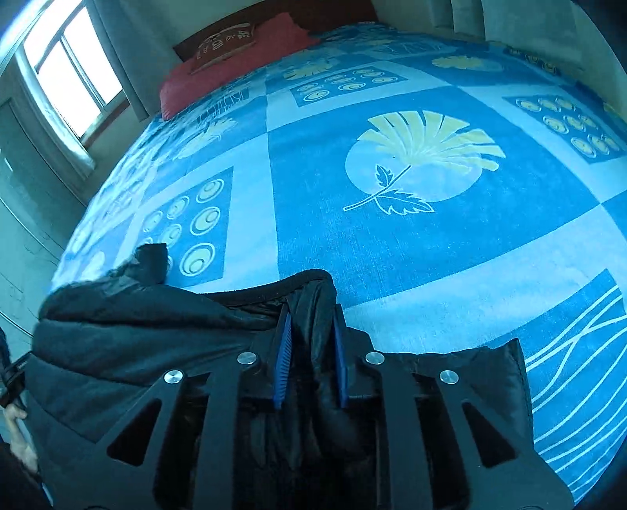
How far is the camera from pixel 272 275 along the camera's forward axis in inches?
5.72

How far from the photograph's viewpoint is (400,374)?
6.5 centimetres

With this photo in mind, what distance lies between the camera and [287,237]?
15.8cm

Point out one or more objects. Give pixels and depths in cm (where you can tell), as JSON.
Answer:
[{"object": "window", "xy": [75, 75]}, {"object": "wide bed", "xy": [451, 275], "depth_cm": 10.7}, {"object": "red pillow", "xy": [220, 75], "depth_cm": 77.4}, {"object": "grey curtain", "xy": [129, 51]}]

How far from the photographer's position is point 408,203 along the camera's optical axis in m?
0.140

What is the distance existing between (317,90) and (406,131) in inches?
8.08

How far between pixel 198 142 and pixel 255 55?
0.760m

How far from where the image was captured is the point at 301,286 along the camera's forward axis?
0.406ft

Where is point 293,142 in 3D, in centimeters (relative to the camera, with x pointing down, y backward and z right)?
(-11.3, -22.7, -2.2)

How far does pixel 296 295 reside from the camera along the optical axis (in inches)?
4.76

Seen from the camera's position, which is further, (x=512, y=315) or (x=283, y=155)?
(x=283, y=155)

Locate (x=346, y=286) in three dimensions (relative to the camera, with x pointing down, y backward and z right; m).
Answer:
(0.017, -0.125, 0.016)

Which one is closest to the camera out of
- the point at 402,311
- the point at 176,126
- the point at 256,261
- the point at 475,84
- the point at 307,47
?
the point at 402,311

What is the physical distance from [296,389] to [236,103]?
54.8 cm

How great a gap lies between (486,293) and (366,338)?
65mm

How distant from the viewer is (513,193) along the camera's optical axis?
11.4cm

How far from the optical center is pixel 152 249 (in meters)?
0.178
